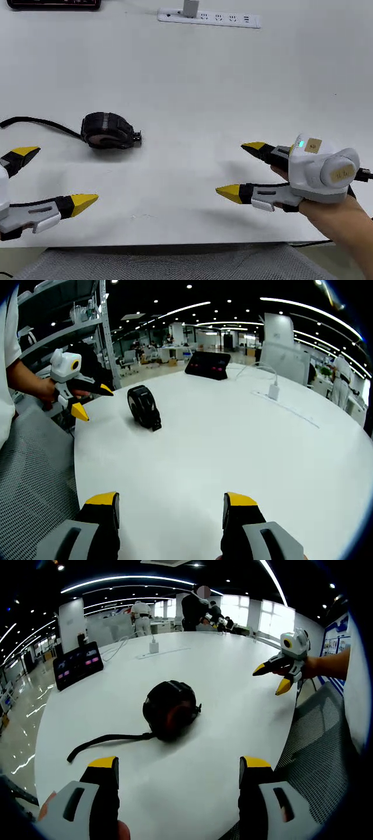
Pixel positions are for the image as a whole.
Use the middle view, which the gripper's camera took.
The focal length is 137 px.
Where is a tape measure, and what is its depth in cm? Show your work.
Location: (143, 407)
Endpoints: (135, 386), (151, 429)
Apparent span = √((151 − 135)² + (429 − 386)²) = 46 px
Actual span ≈ 10.5 cm
Depth = focal length × actual span ÷ apparent span = 137 × 10.5 ÷ 46 = 31.3 cm
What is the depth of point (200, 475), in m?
0.19
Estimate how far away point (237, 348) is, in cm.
443.8
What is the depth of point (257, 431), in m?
0.25
